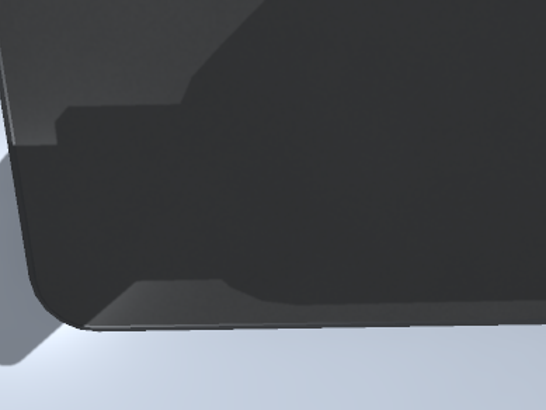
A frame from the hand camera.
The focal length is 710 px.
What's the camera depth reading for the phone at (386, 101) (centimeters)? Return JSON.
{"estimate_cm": 10.8}

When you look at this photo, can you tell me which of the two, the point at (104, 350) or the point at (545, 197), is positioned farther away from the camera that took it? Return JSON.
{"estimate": "point at (104, 350)"}

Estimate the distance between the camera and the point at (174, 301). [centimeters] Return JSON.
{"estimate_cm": 12.0}

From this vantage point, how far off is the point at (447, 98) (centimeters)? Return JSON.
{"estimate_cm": 10.7}

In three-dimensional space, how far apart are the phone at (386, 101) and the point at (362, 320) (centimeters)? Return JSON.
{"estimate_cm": 3.7}

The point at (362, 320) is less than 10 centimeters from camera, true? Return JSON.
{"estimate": false}

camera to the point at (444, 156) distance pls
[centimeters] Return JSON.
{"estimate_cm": 11.0}

